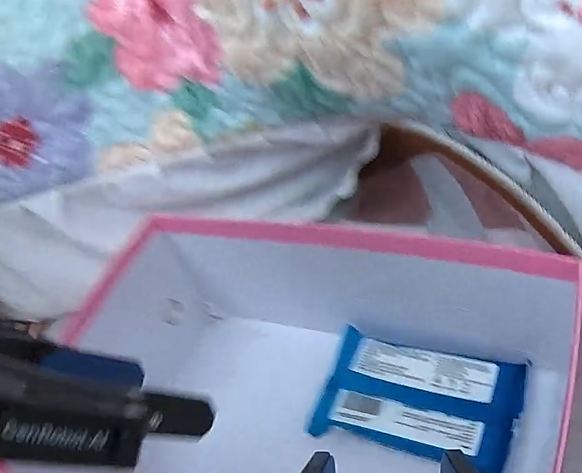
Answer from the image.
1. From where this photo was taken, how far away is the point at (348, 465)? Use m. No need to be exact.
0.29 m
2. how far away is the point at (226, 471) from the camera in this shot
Use m. No need to be exact.
0.31 m
3. How far does the camera sit from the point at (314, 340)? Use m. No need to be exact.
0.37 m
4. At what distance from the camera does the point at (383, 11) appear? Use m. No need to be exact.
0.23 m
5. I'm checking: the point at (375, 396) further than 0.2 m from the camera? (yes/no)
Yes
6. which is deeper the point at (529, 271) or the point at (147, 1)
The point at (147, 1)
